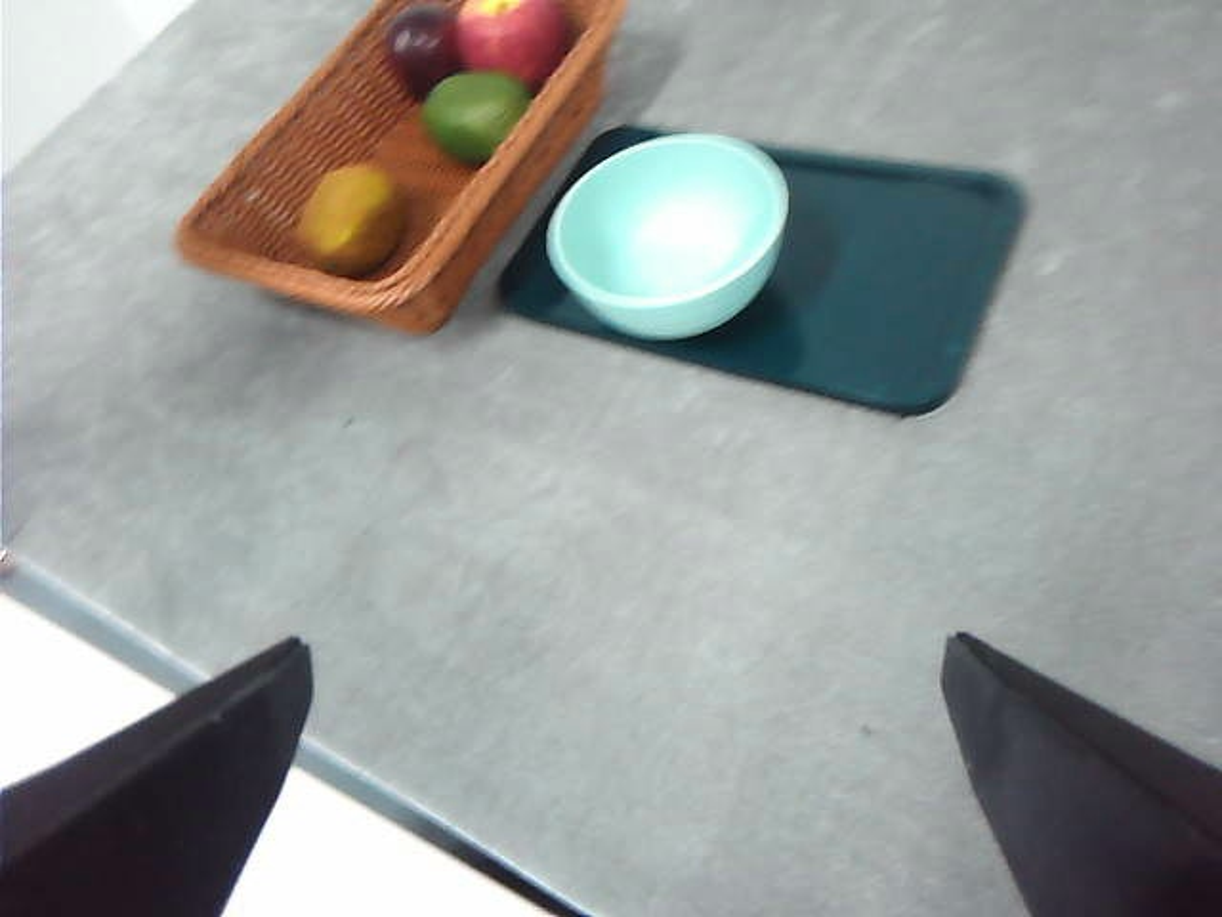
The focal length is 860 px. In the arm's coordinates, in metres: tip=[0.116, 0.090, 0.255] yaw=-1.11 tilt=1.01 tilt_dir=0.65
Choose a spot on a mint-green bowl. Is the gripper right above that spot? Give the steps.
Mint-green bowl: at (663, 239)
Going straight down, the gripper lands at: (816, 910)
Gap right in the image ≈ -0.041 m
Gap up in the image ≈ 0.334 m
Image right, in the arm's axes = (cos(yaw), sin(yaw)) = (cos(-1.11), sin(-1.11)) = (0.445, -0.896)
Image up, in the arm's axes = (-sin(yaw), cos(yaw)) = (0.896, 0.445)
Move = gap right × image right + gap up × image up = -0.041 × (0.445, -0.896) + 0.334 × (0.896, 0.445) = (0.281, 0.185) m
Target = tip + move = (0.116, 0.090) + (0.281, 0.185) = (0.397, 0.275) m
Distance to move = √(0.281² + 0.185²) = 0.336 m
Lined up (within 0.02 m)? 0.336 ≥ 0.02, so no
